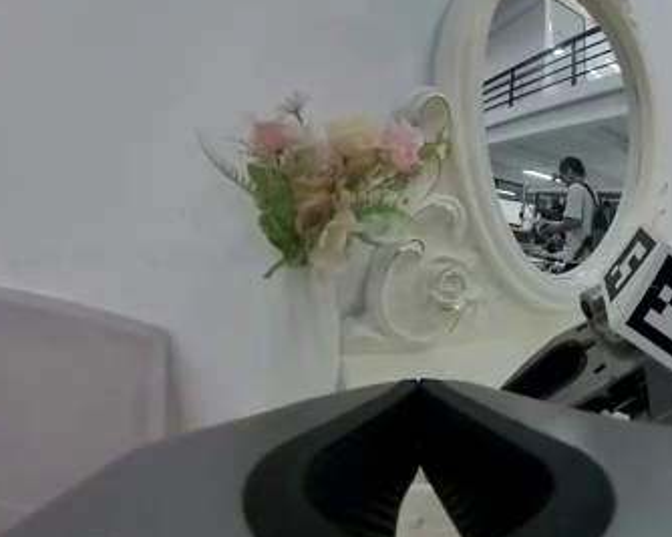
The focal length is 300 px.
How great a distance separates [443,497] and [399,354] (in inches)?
11.21

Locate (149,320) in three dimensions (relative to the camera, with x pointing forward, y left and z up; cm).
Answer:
(35.9, 22.4, -6.4)

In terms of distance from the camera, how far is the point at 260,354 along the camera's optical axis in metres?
0.383

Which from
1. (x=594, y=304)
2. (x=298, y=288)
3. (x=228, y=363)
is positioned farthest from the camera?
(x=228, y=363)

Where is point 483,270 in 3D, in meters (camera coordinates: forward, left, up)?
(0.369, -0.193, -0.005)

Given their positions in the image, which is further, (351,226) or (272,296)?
(272,296)

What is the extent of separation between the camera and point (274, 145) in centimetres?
24.4

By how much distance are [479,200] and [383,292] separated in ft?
0.540

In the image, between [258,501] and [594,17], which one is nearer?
[258,501]

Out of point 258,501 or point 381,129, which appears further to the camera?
point 381,129

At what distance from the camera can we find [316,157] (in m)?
0.226

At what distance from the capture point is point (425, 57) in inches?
13.16

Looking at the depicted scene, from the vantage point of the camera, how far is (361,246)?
375mm

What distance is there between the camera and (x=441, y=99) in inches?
11.70

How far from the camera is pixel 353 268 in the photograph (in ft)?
1.243

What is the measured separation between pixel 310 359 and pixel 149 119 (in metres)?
0.313

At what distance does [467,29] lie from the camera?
29.0cm

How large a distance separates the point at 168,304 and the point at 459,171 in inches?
14.96

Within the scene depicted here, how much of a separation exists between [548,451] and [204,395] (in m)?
0.410

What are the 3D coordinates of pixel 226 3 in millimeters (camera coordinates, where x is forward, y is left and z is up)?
(294, 153, 309)

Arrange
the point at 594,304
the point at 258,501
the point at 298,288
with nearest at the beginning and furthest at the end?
1. the point at 258,501
2. the point at 594,304
3. the point at 298,288

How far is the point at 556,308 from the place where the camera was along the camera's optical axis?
0.396 m

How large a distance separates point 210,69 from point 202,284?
0.246 metres
